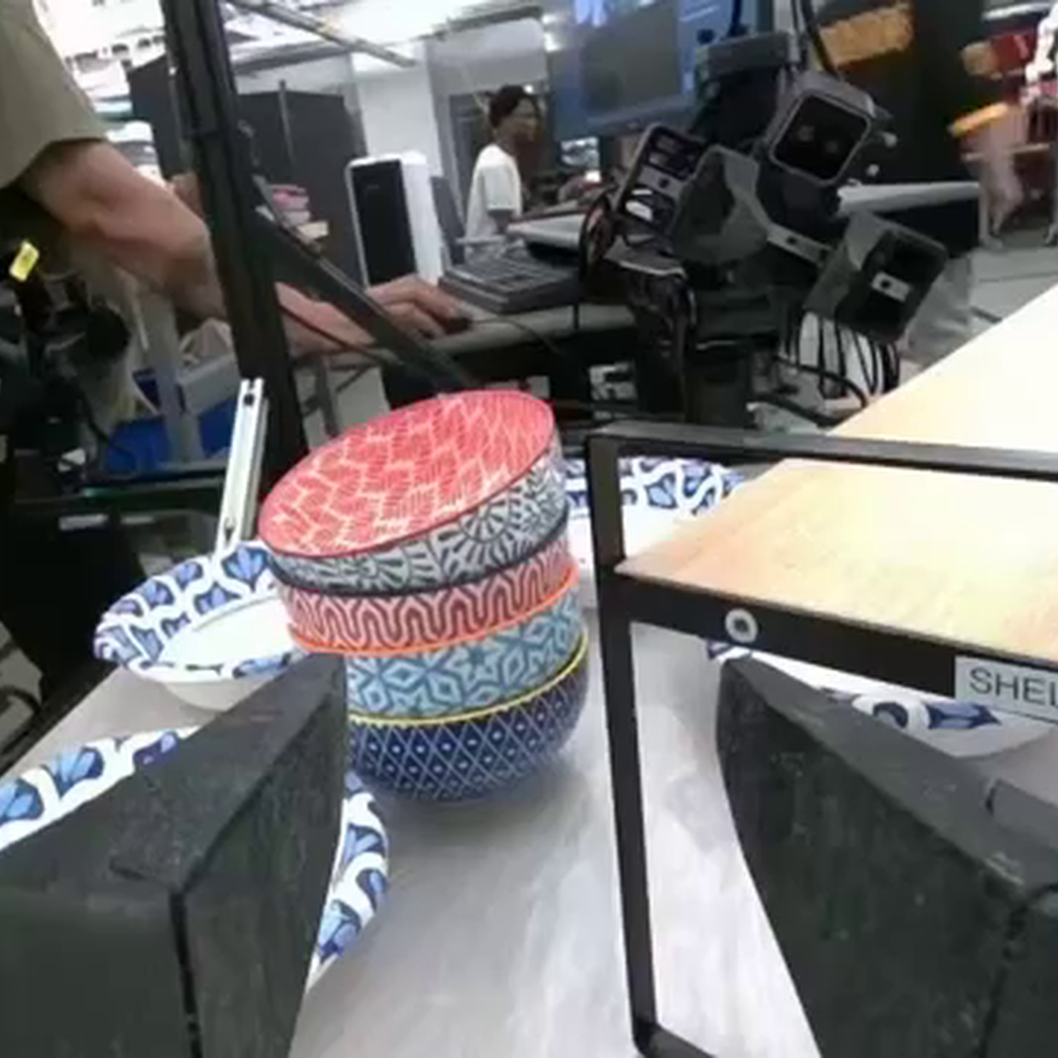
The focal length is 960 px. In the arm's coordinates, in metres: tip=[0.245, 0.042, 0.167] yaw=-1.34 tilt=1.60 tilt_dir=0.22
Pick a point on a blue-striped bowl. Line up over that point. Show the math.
Blue-striped bowl: pixel (433, 686)
Where the gripper would land: (580, 990)
Offset right in the picture ≈ -0.034 m
Offset up in the picture ≈ 0.230 m
Picture right, in the arm's axes = (cos(yaw), sin(yaw)) = (cos(-1.34), sin(-1.34)) = (0.229, -0.973)
Picture up, in the arm's axes = (-sin(yaw), cos(yaw)) = (0.973, 0.229)
Move = offset right × picture right + offset up × picture up = -0.034 × (0.229, -0.973) + 0.230 × (0.973, 0.229) = (0.216, 0.086) m
Goal = tip + move = (0.245, 0.042) + (0.216, 0.086) = (0.461, 0.128) m
Length of the move = √(0.216² + 0.086²) = 0.232 m
Already lined up (within 0.02 m)? 0.232 ≥ 0.02, so no
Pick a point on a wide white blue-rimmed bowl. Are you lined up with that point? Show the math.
Wide white blue-rimmed bowl: pixel (36, 797)
Where the gripper would land: (580, 990)
Offset right in the picture ≈ -0.213 m
Offset up in the picture ≈ 0.251 m
Picture right, in the arm's axes = (cos(yaw), sin(yaw)) = (cos(-1.34), sin(-1.34)) = (0.229, -0.973)
Picture up, in the arm's axes = (-sin(yaw), cos(yaw)) = (0.973, 0.229)
Move = offset right × picture right + offset up × picture up = -0.213 × (0.229, -0.973) + 0.251 × (0.973, 0.229) = (0.195, 0.265) m
Goal = tip + move = (0.245, 0.042) + (0.195, 0.265) = (0.440, 0.307) m
Length of the move = √(0.195² + 0.265²) = 0.329 m
Lined up (within 0.02 m)? 0.329 ≥ 0.02, so no
